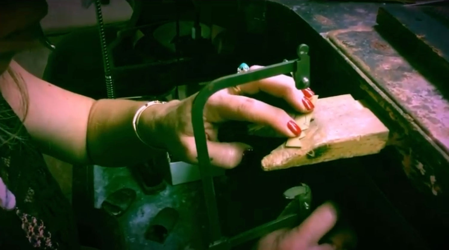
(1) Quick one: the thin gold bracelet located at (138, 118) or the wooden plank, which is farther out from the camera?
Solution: I think the thin gold bracelet.
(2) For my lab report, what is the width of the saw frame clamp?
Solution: That'd be about 11.7 cm.
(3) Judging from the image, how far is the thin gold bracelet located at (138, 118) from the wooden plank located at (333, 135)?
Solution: ~25.1 cm
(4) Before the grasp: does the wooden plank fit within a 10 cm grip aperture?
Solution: Yes.
